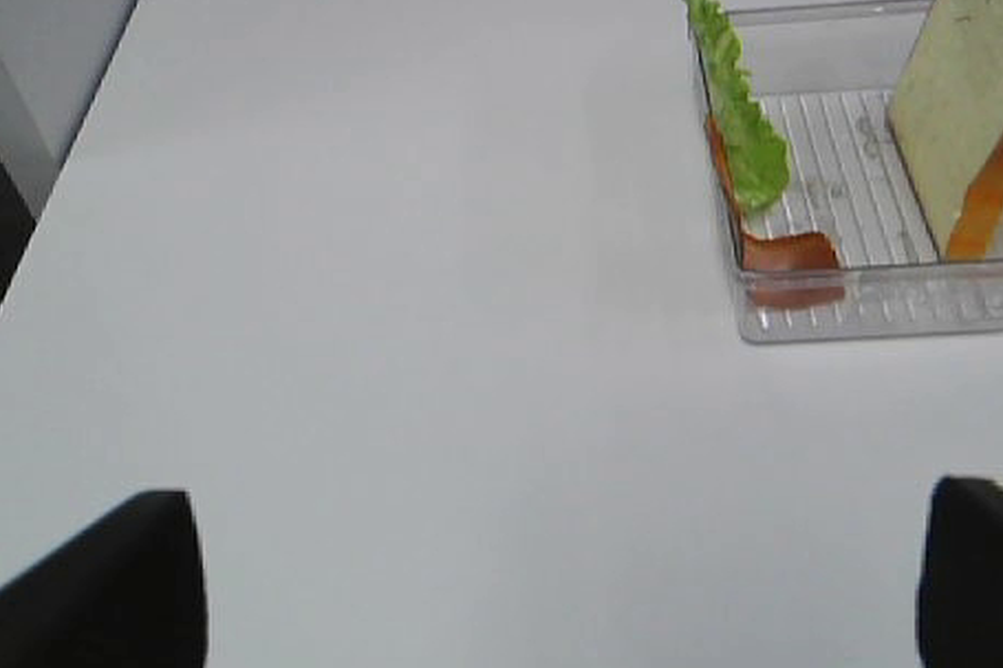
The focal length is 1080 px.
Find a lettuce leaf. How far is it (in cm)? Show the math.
Location: (761, 173)
Opposite edges: (715, 1), (769, 203)
Span in pixels = sqrt((769 - 715)^2 + (203 - 1)^2) = 209 px
Actual span ≈ 10.2 cm
Distance = focal length * actual span / span in pixels = 1080 * 10.2 / 209 = 52.7 cm
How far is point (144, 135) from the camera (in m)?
0.603
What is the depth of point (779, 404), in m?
0.462
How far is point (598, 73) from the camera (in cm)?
62.1
